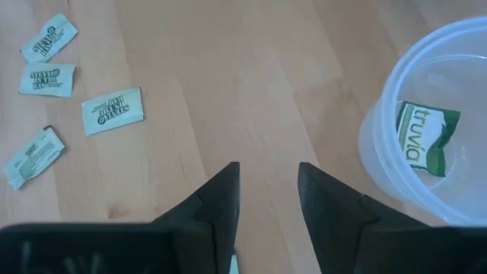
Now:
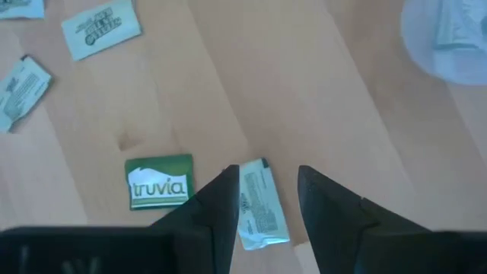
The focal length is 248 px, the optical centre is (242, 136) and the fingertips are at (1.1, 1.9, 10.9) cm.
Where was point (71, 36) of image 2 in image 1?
[87, 114]
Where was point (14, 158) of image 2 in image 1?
[17, 214]
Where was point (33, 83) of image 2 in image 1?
[48, 150]
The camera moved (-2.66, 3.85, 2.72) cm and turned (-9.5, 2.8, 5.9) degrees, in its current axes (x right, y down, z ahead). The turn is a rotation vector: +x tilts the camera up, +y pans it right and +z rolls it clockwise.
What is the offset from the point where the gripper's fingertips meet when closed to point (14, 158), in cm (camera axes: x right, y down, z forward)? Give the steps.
Same point in image 1: (17, 214)
Lens distortion: small
Without the rotation = (17, 214) rotated by (9.5, -2.8, -5.9) degrees = (12, 196)
Shift in y = 196 − 158 = 38 px
Pixels from centre = 196 − 136 = 60 px
Depth = (focal length × move down − pixels from centre × move ahead) / shift = (248 × 3.85 − 60 × 2.72) / 38 = (954.8 − 163.2) / 38 = 791.6 / 38 = 20.8 cm
Right of the camera ≈ -19.3 cm
Down from the camera ≈ 1.9 cm
Offset = (right, down, depth) − fingertips = (-19.3, 1.9, 20.8) − (1.1, 1.9, 10.9) = (-20.4, 0.0, 9.9) cm
Between the fingers? no
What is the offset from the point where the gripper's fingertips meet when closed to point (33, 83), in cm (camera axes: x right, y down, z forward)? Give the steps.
Same point in image 1: (48, 150)
Lens distortion: small
Without the rotation = (48, 150) rotated by (9.5, -2.8, -5.9) degrees = (29, 130)
Shift in y = 130 − 83 = 47 px
Pixels from centre = 130 − 136 = -6 px
Depth = (focal length × move down − pixels from centre × move ahead) / shift = (248 × 3.85 − (-6) × 2.72) / 47 = (954.8 − (-16.32)) / 47 = 971.12 / 47 = 20.7 cm
Right of the camera ≈ -17.7 cm
Down from the camera ≈ -4.5 cm
Offset = (right, down, depth) − fingertips = (-17.7, -4.5, 20.7) − (1.1, 1.9, 10.9) = (-18.8, -6.4, 9.8) cm
Between the fingers? no
